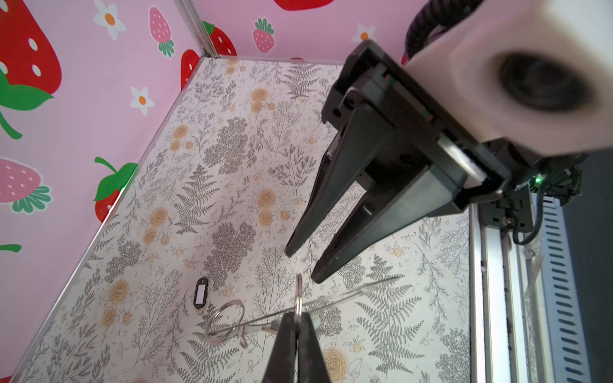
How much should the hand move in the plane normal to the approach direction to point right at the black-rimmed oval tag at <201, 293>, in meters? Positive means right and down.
[-0.169, 0.222]
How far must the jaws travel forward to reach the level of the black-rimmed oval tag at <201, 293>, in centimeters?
21.6
